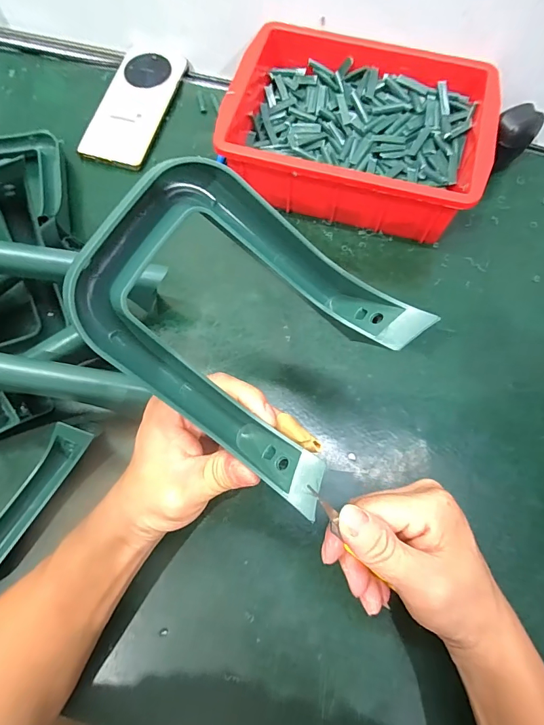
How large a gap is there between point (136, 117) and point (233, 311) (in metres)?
0.26

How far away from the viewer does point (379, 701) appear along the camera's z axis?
11.05 inches

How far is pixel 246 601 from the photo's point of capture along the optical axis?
30.1 centimetres

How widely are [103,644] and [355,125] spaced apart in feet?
1.70

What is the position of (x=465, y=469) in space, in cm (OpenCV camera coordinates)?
(16.3, 9.0, 33.5)

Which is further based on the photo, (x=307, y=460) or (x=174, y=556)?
(x=174, y=556)

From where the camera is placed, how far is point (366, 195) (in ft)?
1.23

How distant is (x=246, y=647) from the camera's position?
28.9 centimetres

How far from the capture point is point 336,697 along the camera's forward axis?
0.924 ft

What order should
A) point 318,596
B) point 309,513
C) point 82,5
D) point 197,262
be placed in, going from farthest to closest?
point 82,5 → point 197,262 → point 318,596 → point 309,513

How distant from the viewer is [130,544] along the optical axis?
249 millimetres

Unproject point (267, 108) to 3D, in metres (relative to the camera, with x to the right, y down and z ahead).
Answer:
(-0.005, -0.279, 0.436)

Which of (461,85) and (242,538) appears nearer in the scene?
(242,538)

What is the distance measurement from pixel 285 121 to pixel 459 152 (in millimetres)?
184

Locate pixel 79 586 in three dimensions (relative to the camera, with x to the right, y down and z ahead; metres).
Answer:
(-0.119, 0.138, 0.246)

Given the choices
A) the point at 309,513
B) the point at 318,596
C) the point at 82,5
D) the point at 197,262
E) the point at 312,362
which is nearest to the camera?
the point at 309,513

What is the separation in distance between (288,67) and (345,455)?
417mm

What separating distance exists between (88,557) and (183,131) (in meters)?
0.44

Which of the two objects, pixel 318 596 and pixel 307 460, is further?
pixel 318 596

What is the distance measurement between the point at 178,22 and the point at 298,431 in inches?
19.37

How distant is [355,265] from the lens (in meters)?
0.40

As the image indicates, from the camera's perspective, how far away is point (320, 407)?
0.35 meters

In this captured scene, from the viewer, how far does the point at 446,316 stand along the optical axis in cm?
37.7
